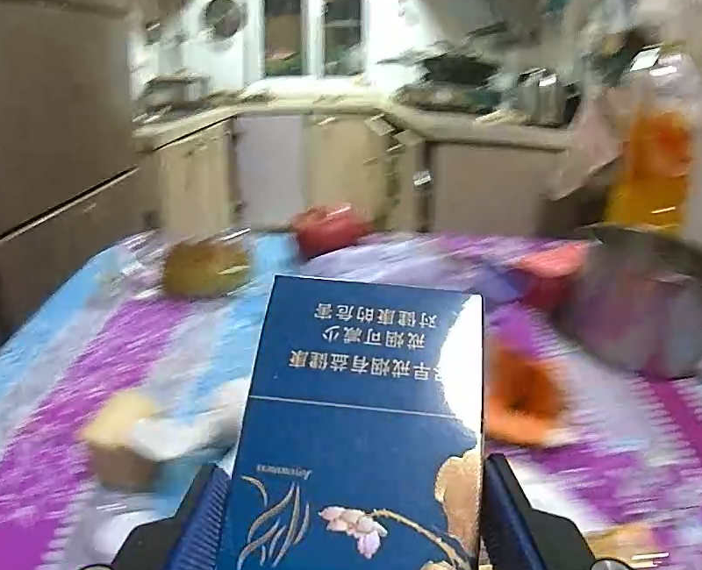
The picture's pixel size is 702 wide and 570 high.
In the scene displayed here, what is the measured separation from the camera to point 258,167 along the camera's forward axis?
2.943 metres

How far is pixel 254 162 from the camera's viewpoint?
9.607ft

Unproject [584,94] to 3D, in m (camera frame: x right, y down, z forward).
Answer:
(0.682, -0.579, 1.417)

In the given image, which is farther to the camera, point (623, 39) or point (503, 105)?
point (503, 105)

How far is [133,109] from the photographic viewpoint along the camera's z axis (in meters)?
1.063

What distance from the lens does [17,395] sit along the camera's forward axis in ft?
1.135

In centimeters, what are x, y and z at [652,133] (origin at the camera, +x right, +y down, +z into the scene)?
(31.1, -16.5, 48.3)

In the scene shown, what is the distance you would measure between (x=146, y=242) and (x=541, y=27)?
1.954 meters

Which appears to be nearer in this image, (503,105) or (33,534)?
(33,534)

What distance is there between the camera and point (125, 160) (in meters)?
1.045

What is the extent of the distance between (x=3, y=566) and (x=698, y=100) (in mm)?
691

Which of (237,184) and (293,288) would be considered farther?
(237,184)

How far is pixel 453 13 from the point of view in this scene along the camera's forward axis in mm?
2543

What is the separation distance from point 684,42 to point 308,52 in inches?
99.14

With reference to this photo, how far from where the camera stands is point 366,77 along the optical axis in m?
3.285

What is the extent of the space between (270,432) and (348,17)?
355.9 centimetres

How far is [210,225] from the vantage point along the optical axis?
2.183 metres

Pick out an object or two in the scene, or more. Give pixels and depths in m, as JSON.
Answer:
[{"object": "bread roll", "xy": [205, 269], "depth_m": 0.501}, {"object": "apple", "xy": [324, 230], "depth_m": 0.525}]
